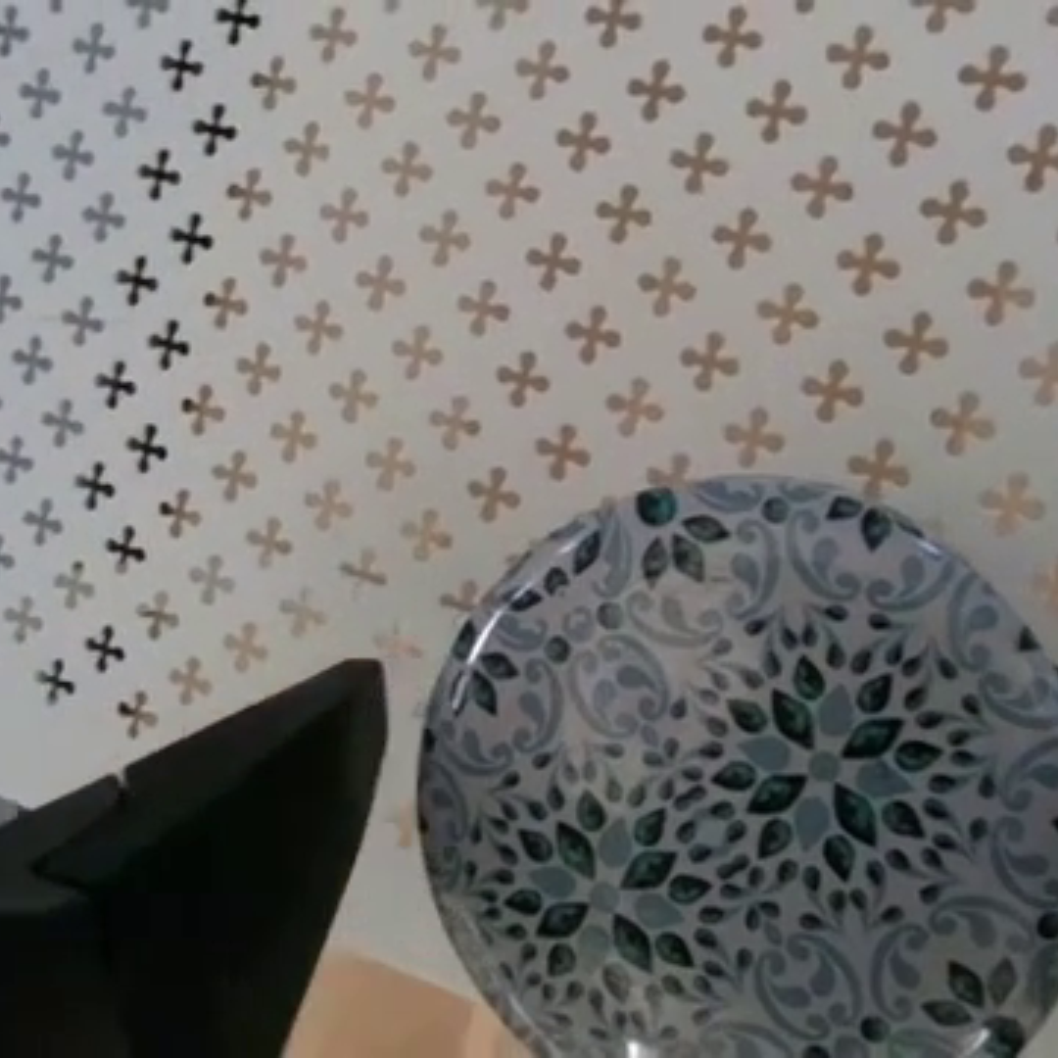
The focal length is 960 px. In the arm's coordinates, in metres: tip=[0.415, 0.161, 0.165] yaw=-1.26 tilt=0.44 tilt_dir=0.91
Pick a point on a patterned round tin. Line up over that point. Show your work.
Patterned round tin: pixel (759, 771)
Going straight down, the gripper lands at: (702, 704)
Gap right in the picture ≈ 0.010 m
Gap up in the picture ≈ -0.001 m
Picture right, in the arm's axes = (cos(yaw), sin(yaw)) = (cos(-1.26), sin(-1.26)) = (0.306, -0.952)
Picture up, in the arm's axes = (-sin(yaw), cos(yaw)) = (0.952, 0.306)
Move = gap right × picture right + gap up × picture up = 0.010 × (0.306, -0.952) + (-0.001) × (0.952, 0.306) = (0.002, -0.010) m
Target = tip + move = (0.415, 0.161) + (0.002, -0.010) = (0.417, 0.151) m
Distance to move = √(0.002² + (-0.010)²) = 0.010 m
Lined up to begin with (within 0.02 m)? 0.010 < 0.02, so yes
